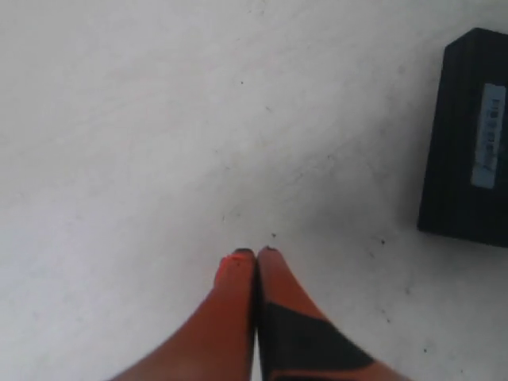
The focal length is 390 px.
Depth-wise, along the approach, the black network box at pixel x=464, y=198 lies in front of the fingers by 3.2 cm.
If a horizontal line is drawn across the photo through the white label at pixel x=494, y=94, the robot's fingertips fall below it.
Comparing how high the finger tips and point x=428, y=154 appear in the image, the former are lower.
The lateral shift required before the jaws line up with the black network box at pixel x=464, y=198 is 7.6 cm to the right.
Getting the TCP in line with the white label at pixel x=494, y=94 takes 8.8 cm to the right and 4.7 cm up.
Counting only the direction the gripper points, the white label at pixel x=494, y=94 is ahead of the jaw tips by 4.7 cm.
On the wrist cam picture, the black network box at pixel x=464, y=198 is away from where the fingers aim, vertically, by 1.2 cm up.
